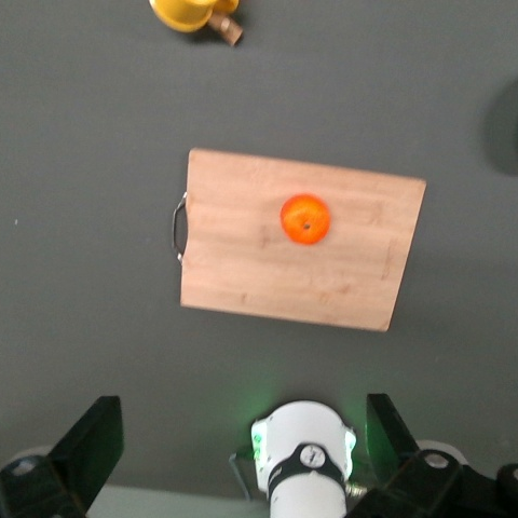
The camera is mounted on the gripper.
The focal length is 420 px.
Prompt: left or right of the gripper, the orange?
Response: right

Prompt: How far in front of the end effector tip, along its axis, is the orange in cm? Leave out the unit.
Response: 38.7

Prompt: Homework: in the wrist camera image, how far above or below the gripper axis is the orange in cm? Leave out the unit. Positive means down.
Response: -8.7

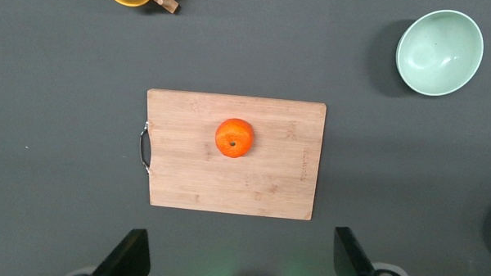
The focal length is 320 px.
Prompt: left or right of the gripper, the orange?
Response: left

Prompt: How far in front of the end effector tip, along its axis, is the orange in cm? Leave out the unit.
Response: 37.7

Prompt: Homework: in the wrist camera image, how far above or below the gripper axis is the orange in cm? Leave out the unit. Positive means down.
Response: -1.8

